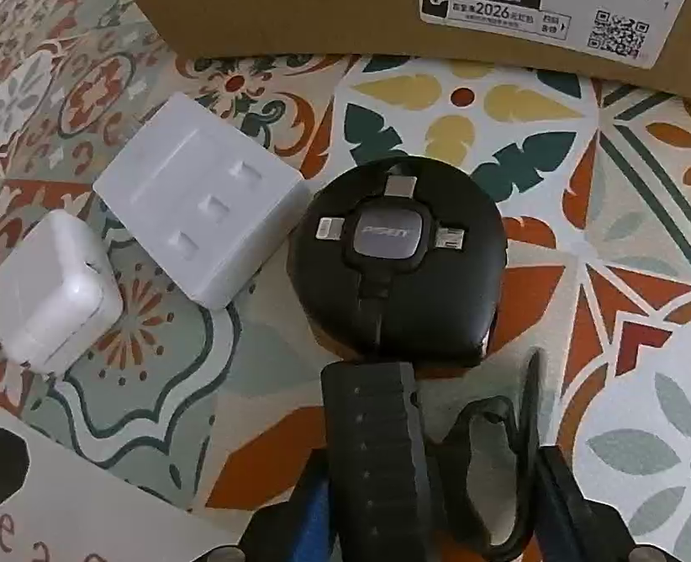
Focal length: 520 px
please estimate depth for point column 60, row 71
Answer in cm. 25.7 cm
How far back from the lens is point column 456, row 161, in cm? 15.6 cm
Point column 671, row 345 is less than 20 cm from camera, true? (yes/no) yes
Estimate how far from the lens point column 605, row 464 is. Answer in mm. 112 mm
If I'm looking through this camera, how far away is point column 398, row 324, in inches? 4.6 in
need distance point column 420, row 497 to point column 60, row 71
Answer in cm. 29.8 cm
